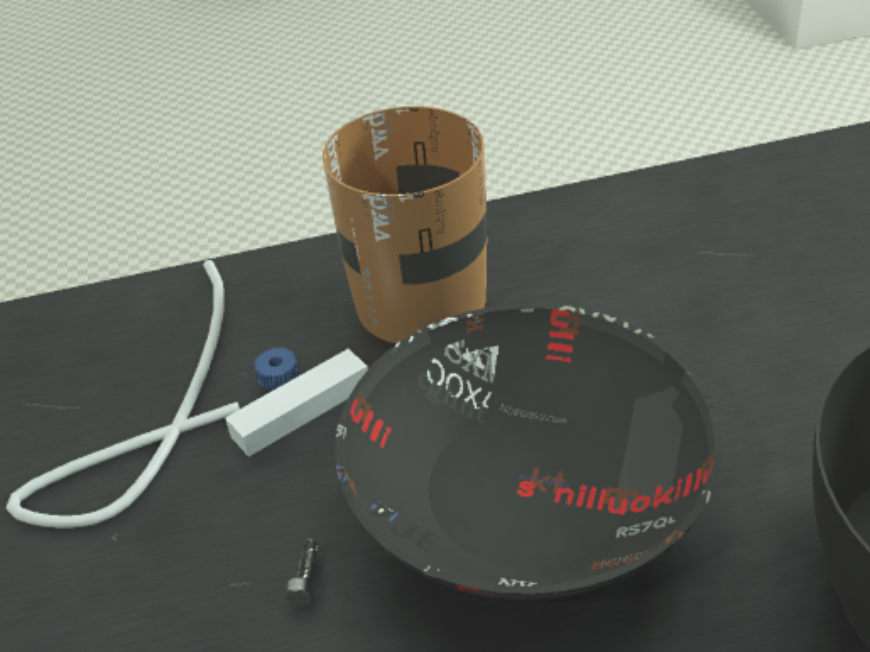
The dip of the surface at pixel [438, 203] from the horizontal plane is 90 degrees.
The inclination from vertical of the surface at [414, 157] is 2 degrees.
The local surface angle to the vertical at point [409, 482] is 55 degrees.
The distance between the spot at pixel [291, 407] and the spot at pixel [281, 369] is 1.2 inches.
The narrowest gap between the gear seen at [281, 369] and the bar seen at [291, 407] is 0.4 inches.
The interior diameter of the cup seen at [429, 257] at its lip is 3.0 inches.
